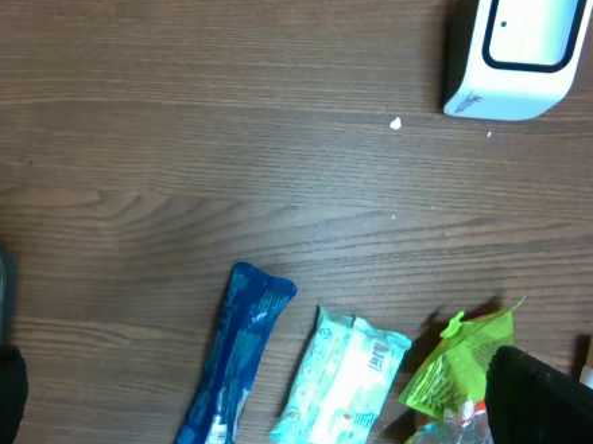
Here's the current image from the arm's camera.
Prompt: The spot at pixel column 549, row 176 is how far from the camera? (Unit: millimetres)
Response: approx. 438 mm

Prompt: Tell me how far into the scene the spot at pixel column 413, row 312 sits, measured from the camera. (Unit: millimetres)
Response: approx. 421 mm

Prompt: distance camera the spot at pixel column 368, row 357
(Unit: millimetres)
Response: approx. 382 mm

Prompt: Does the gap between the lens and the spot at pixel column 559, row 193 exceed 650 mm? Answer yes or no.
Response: no

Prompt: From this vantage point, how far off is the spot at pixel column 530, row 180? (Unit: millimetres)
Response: approx. 436 mm

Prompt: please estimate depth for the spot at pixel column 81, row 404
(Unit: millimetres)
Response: approx. 388 mm

